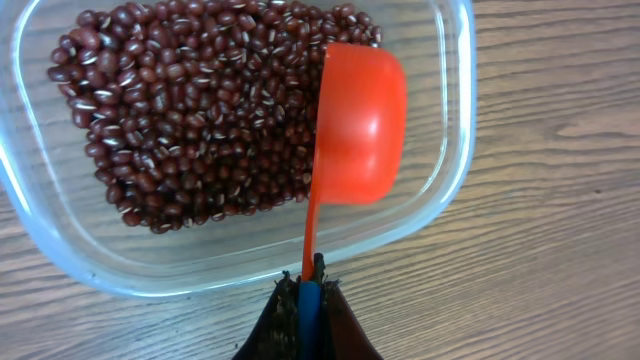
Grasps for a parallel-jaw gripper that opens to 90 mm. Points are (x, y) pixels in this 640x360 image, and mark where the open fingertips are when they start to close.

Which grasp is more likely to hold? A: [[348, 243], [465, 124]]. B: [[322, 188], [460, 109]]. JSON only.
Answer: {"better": "A", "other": "slips"}

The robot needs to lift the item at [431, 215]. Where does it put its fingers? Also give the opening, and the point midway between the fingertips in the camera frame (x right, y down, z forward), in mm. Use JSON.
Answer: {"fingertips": [[393, 160], [421, 202]], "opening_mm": 28, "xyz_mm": [44, 2, 160]}

